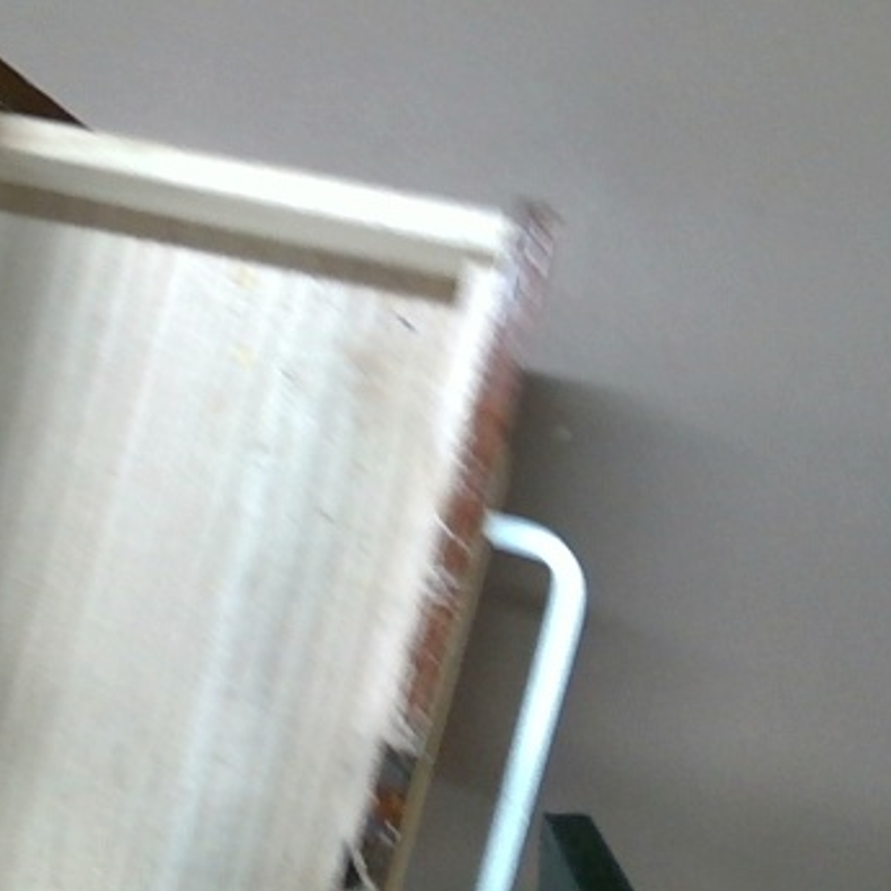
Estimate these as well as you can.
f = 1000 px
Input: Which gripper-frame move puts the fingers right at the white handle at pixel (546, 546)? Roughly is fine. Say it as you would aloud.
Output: Eight centimetres to the right / three centimetres up / twelve centimetres forward
